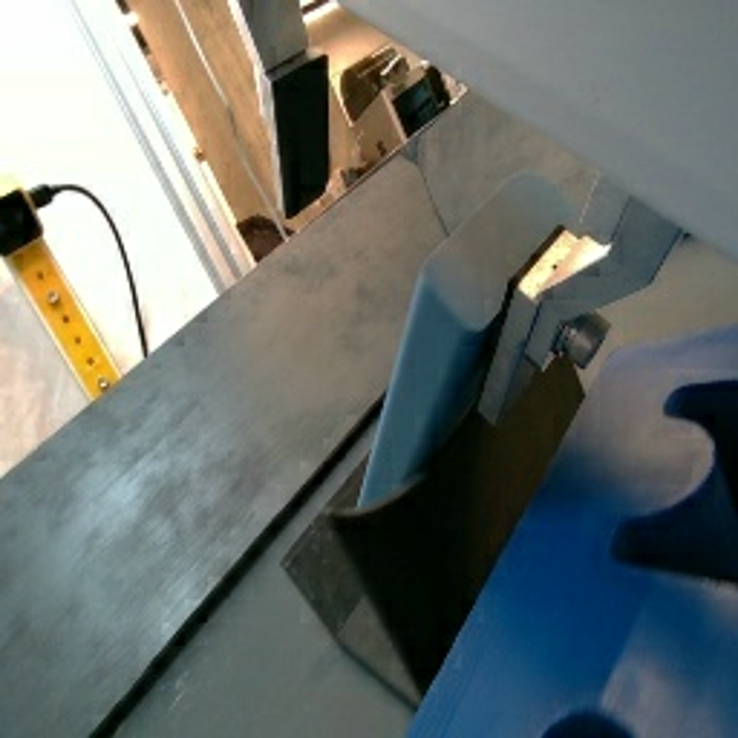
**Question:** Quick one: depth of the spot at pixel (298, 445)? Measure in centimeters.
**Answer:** Somewhere near 38.9 cm.

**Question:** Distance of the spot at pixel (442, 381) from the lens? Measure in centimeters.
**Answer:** Depth: 11.9 cm.

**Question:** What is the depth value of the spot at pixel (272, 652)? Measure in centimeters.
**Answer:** Its depth is about 25.0 cm.

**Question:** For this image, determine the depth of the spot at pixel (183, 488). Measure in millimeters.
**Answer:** I'd estimate 371 mm.

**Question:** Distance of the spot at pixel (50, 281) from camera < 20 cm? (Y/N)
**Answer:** N

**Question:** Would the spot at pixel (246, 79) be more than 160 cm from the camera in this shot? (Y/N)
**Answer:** Y

